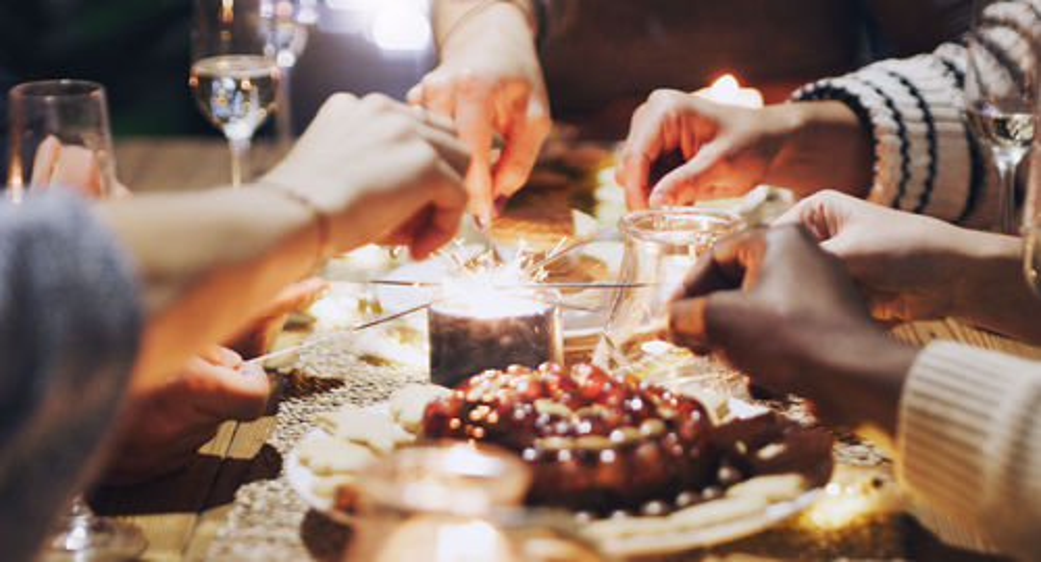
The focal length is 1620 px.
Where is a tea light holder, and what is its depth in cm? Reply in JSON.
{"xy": [492, 336], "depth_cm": 106.2}
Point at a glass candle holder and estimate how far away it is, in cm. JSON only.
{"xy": [654, 292], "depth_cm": 105.4}
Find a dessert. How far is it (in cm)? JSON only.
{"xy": [584, 433], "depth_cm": 88.9}
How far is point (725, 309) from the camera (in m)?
0.90
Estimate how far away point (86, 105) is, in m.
1.00
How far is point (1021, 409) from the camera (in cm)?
82.6
